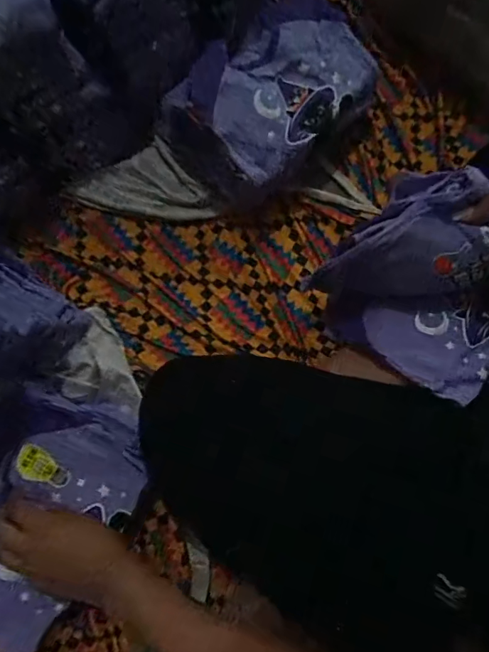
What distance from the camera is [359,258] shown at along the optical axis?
44.1cm

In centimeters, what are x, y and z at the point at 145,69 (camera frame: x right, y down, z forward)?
(-10.7, -28.4, 52.6)

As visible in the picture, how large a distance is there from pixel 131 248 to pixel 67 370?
169 millimetres

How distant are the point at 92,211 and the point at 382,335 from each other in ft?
1.296

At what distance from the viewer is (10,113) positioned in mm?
498

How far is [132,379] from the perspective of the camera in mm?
549

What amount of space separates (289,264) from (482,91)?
33.9 centimetres

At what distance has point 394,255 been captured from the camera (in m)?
0.426

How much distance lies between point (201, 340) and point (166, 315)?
0.179 ft

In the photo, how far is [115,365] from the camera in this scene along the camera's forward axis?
55.2 centimetres

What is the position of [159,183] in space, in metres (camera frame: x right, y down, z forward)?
(-0.104, -0.180, 0.593)

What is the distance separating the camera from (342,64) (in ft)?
1.727

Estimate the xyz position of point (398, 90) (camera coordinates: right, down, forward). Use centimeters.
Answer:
(21.4, -32.3, 61.5)

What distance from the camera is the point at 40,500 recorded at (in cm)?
48.4

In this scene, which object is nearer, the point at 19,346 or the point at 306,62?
the point at 19,346

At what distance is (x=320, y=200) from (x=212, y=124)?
0.172m

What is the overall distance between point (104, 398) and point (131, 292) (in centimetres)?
13.4

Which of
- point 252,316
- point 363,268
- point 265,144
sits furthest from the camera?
point 252,316

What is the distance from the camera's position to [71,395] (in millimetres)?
531

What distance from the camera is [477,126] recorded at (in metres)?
0.568

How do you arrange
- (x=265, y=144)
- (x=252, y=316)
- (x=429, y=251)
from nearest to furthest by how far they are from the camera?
(x=429, y=251) < (x=265, y=144) < (x=252, y=316)
